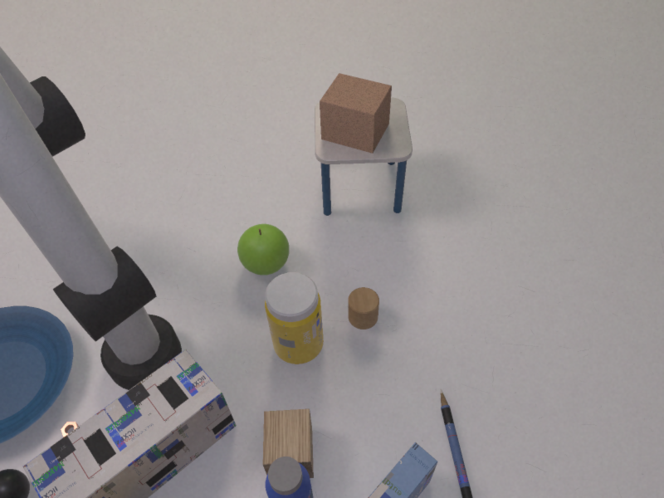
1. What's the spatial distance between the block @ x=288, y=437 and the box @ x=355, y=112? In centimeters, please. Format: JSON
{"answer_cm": 38.4}
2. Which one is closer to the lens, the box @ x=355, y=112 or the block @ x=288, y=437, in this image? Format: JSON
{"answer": "block"}
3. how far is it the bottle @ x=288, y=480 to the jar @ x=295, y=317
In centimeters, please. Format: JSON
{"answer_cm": 16.1}
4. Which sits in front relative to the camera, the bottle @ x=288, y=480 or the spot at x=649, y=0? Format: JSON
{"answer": "bottle @ x=288, y=480"}
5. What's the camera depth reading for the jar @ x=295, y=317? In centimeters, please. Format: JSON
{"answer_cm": 59.1}
